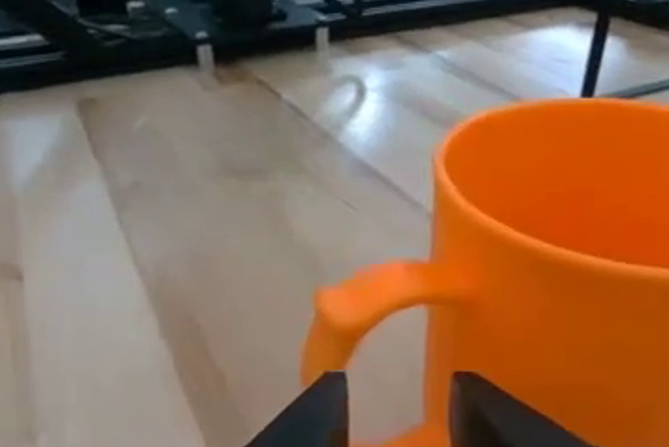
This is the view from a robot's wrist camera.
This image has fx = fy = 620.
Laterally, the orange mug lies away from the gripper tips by 0.060 m right.
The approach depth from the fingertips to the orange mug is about 0.044 m.
